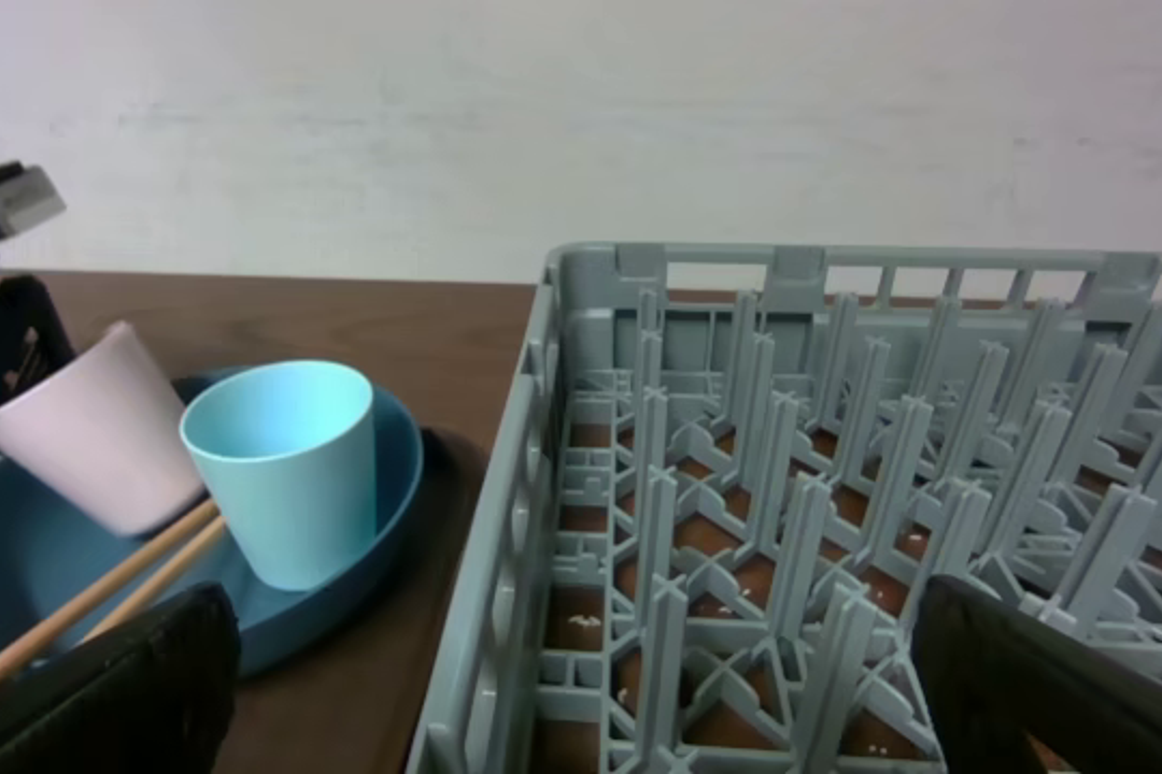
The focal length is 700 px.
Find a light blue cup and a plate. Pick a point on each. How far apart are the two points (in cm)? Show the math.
Light blue cup: at (276, 428), depth ≈ 31.6 cm
Plate: at (18, 551), depth ≈ 31.2 cm
Offset in the image plane ≈ 12.8 cm
Depth offset = 31.6 − 31.2 = 0.4 cm
Distance = √(offset in the image plane² + depth offset²) = √(12.8² + 0.4²) = 12.8 cm
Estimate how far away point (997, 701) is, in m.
0.07
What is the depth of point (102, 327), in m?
0.56
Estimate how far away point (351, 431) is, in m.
0.27
